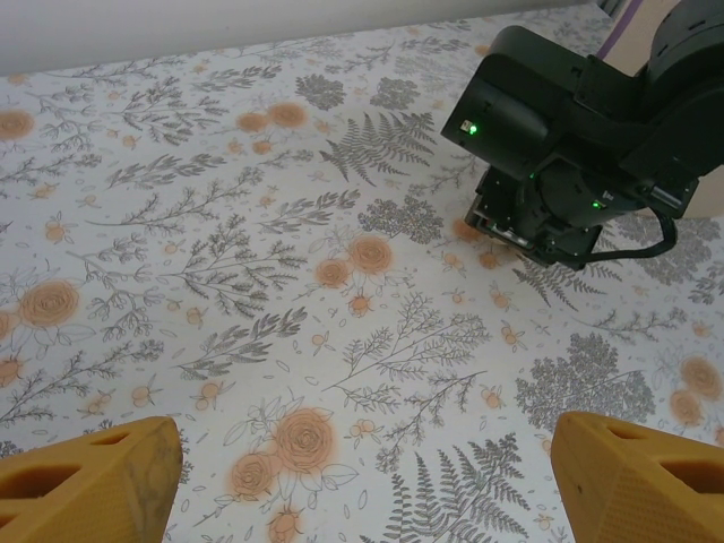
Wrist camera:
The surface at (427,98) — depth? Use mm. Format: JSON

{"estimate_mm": 545}

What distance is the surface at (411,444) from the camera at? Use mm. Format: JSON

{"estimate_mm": 333}

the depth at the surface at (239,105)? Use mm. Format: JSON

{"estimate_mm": 482}

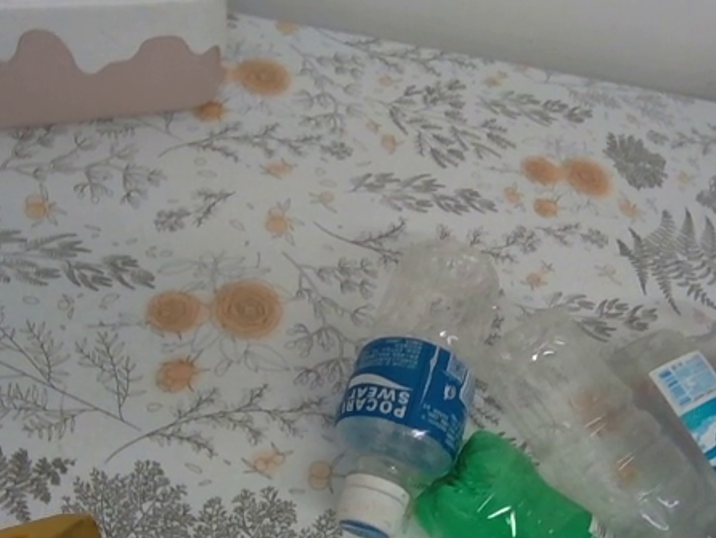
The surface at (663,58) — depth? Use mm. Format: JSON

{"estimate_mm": 623}

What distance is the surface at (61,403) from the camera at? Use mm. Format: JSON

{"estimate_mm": 323}

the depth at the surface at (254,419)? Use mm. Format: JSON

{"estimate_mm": 337}

